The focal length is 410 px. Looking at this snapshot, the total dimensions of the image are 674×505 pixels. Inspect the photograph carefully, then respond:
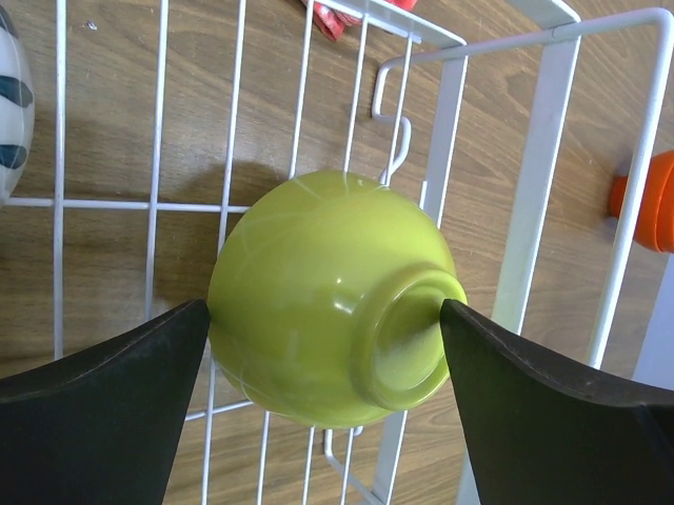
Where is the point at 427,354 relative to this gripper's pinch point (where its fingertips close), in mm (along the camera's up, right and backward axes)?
(-17, 38, -1)

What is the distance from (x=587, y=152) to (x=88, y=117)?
0.433 meters

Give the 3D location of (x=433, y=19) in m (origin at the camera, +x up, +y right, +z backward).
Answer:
(0.148, 0.058, -0.254)

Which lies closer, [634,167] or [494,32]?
[634,167]

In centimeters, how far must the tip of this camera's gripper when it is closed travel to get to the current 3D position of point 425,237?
4.6

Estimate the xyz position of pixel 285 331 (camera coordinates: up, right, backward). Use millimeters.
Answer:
(-24, -17, -133)

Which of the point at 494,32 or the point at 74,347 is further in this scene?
the point at 494,32

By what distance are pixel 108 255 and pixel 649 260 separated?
27.58 inches

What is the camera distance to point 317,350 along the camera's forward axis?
13.3cm

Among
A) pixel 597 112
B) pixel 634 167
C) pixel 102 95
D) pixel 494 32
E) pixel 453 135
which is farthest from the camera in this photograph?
pixel 597 112

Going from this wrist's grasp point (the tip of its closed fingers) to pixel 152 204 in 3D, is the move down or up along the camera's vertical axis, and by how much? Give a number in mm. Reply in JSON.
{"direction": "up", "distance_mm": 36}

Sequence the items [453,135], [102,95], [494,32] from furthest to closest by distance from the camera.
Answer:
[494,32] → [453,135] → [102,95]

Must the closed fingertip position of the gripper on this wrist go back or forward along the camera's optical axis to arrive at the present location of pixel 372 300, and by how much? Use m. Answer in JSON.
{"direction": "back", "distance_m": 0.018}

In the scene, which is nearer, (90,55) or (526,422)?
(526,422)

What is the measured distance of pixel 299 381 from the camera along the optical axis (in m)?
0.135

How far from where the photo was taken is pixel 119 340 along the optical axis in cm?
10.4

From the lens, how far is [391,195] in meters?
0.159

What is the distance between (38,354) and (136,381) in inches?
3.94

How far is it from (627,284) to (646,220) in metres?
0.183

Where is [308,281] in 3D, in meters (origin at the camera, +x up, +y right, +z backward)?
(-0.008, -0.010, -0.132)

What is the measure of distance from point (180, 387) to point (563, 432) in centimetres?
10.5

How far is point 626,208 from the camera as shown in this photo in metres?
0.137

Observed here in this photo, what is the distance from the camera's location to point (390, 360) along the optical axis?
0.138 metres

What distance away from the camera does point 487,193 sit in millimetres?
325

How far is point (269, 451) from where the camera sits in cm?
25.0

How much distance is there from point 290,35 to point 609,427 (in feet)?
0.675

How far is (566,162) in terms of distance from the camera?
1.284ft
